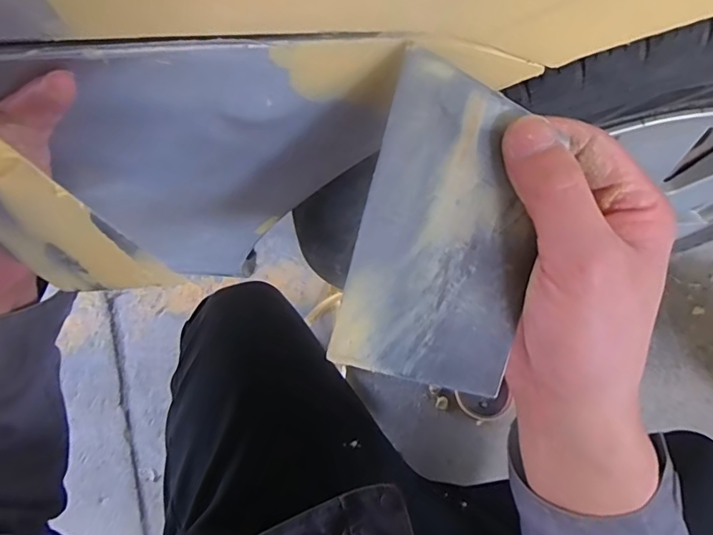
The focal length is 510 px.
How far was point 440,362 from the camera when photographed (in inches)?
8.41

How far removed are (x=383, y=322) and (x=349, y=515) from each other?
0.341m

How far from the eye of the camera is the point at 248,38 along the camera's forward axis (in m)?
0.203

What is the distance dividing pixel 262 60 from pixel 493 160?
0.104 m

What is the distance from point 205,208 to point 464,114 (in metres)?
0.183

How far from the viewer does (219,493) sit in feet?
1.645

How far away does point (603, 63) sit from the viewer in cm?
30.1

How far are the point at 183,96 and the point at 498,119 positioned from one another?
137 mm

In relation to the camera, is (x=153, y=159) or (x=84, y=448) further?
(x=84, y=448)

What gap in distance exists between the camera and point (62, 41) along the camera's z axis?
20.3 centimetres

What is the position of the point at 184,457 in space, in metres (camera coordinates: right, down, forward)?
(-0.184, 0.203, 0.542)

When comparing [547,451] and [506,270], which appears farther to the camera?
[547,451]

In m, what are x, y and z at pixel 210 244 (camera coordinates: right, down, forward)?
(-0.110, -0.017, 0.384)

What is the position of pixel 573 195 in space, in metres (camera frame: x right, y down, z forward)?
(0.080, -0.026, 0.186)

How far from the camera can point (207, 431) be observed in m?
0.536

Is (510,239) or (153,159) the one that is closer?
(510,239)

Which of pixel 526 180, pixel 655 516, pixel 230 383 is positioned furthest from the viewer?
pixel 230 383

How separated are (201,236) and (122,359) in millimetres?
590

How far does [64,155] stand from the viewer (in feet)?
0.891

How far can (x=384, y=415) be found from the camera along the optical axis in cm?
81.4

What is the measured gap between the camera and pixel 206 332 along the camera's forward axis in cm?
61.7

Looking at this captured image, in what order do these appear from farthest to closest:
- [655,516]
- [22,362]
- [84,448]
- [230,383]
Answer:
[84,448], [230,383], [22,362], [655,516]

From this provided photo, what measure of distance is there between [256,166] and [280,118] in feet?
0.142
